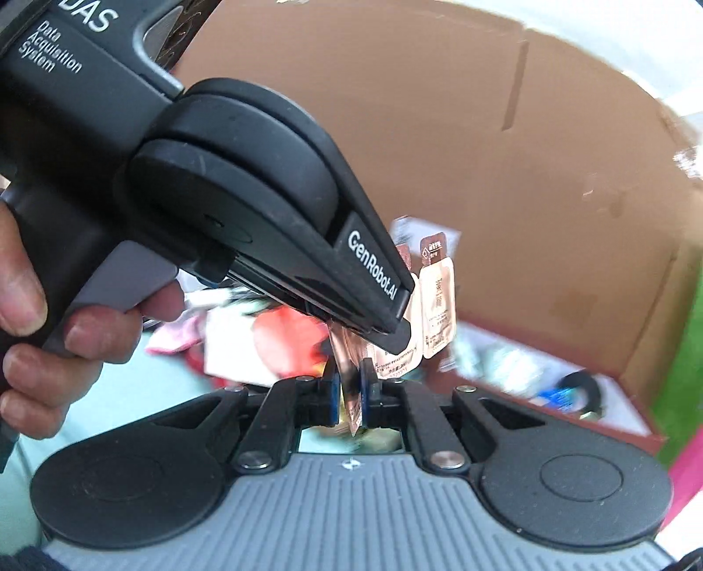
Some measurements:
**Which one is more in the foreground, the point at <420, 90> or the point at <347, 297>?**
The point at <347, 297>.

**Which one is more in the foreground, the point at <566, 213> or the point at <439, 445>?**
The point at <439, 445>.

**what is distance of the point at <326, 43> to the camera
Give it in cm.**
36.1 centimeters.

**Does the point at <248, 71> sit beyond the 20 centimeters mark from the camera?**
Yes.

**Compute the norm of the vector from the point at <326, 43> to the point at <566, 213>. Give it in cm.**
39.7 centimeters.

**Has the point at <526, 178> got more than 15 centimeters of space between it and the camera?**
Yes.

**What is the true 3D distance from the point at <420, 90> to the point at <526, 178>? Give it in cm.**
17.5 centimeters.

